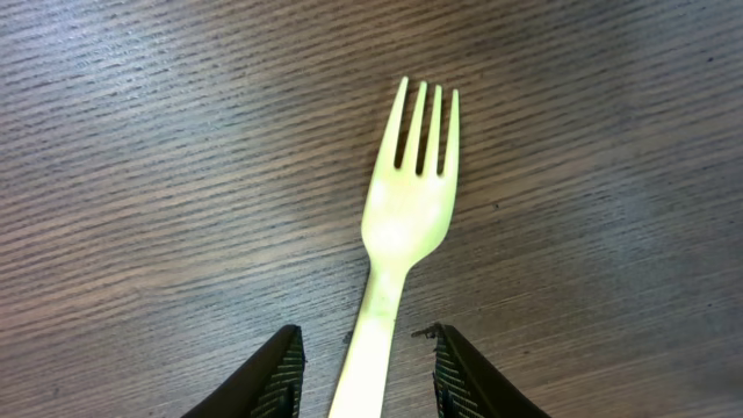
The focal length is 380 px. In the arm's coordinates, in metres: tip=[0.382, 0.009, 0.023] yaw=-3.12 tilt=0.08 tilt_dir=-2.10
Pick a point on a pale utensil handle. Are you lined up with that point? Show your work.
Pale utensil handle: at (360, 393)
Where the gripper would land: (365, 272)
Offset right in the image ≈ -0.002 m
Offset up in the image ≈ -0.050 m
Image right, in the arm's axes = (cos(yaw), sin(yaw)) = (cos(-3.12), sin(-3.12)) = (-1.000, -0.022)
Image up, in the arm's axes = (-sin(yaw), cos(yaw)) = (0.022, -1.000)
Move = offset right * image right + offset up * image up = -0.002 * (-1.000, -0.022) + (-0.050) * (0.022, -1.000) = (0.001, 0.050) m
Target = tip + move = (0.382, 0.009) + (0.001, 0.050) = (0.383, 0.059) m
Length of the move = sqrt(0.001^2 + 0.050^2) = 0.050 m
Lined up (within 0.02 m)? 0.050 >= 0.02, so no
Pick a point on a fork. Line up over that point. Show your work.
Fork: at (406, 220)
Where the gripper would land: (365, 272)
Offset right in the image ≈ 0.012 m
Offset up in the image ≈ 0.021 m
Image right, in the arm's axes = (cos(yaw), sin(yaw)) = (cos(-3.12), sin(-3.12)) = (-1.000, -0.022)
Image up, in the arm's axes = (-sin(yaw), cos(yaw)) = (0.022, -1.000)
Move = offset right * image right + offset up * image up = 0.012 * (-1.000, -0.022) + 0.021 * (0.022, -1.000) = (-0.012, -0.021) m
Target = tip + move = (0.382, 0.009) + (-0.012, -0.021) = (0.370, -0.012) m
Length of the move = sqrt((-0.012)^2 + (-0.021)^2) = 0.024 m
Lined up before the move (within 0.02 m)? 0.024 >= 0.02, so no
